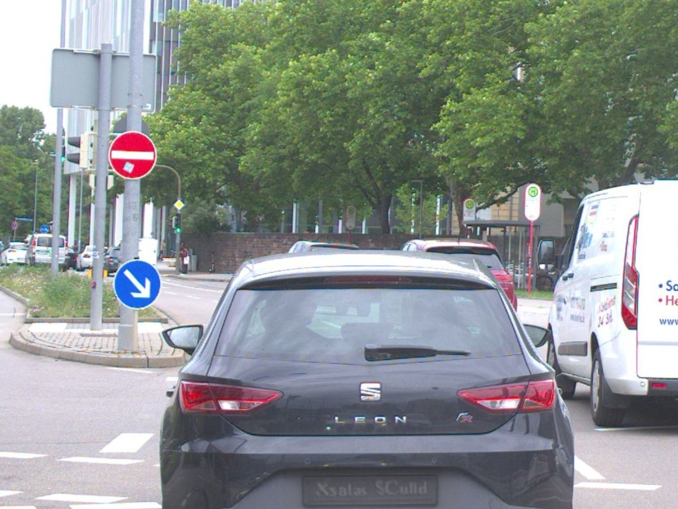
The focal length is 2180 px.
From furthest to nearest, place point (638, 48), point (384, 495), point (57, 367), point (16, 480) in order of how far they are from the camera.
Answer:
1. point (638, 48)
2. point (57, 367)
3. point (16, 480)
4. point (384, 495)

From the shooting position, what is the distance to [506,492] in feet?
26.6

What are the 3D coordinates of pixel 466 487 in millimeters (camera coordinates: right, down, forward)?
(469, 855, 8031)

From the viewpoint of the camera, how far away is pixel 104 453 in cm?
1599

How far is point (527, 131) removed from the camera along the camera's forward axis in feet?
258

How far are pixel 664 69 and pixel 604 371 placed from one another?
189 ft

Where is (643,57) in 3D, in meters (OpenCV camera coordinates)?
(10.49, -6.75, 74.78)

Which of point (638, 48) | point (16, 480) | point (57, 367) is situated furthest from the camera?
point (638, 48)

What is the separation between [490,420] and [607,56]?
67330 millimetres

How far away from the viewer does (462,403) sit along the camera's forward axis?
8.22m

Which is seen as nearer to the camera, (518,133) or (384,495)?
(384,495)

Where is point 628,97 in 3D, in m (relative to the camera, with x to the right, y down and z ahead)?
(10.15, -5.45, 76.13)

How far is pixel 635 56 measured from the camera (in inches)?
2952

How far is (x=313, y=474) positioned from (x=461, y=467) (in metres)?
0.55

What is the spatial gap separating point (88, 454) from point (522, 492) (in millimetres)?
8174

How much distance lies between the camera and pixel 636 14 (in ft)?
249

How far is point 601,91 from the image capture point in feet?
246

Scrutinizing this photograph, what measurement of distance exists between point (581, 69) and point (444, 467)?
67786 millimetres

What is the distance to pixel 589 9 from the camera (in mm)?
76100

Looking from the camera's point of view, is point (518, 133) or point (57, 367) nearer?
point (57, 367)

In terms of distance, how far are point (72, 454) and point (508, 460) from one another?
8030 millimetres

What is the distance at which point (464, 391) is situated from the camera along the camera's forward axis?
324 inches
